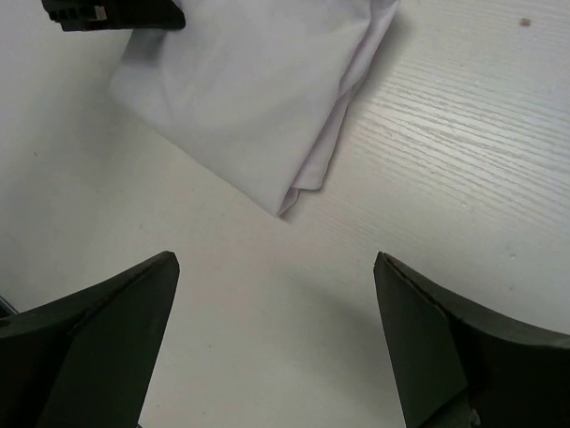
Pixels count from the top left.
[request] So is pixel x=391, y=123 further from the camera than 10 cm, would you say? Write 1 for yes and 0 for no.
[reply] 1
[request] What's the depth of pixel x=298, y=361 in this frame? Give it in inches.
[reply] 12.5 in
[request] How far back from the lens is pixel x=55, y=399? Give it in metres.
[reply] 0.073 m
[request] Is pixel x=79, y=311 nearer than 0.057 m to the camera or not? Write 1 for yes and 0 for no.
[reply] 0
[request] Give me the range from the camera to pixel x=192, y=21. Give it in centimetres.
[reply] 34.1 cm
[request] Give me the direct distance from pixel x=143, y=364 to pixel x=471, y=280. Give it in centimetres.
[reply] 22.8 cm
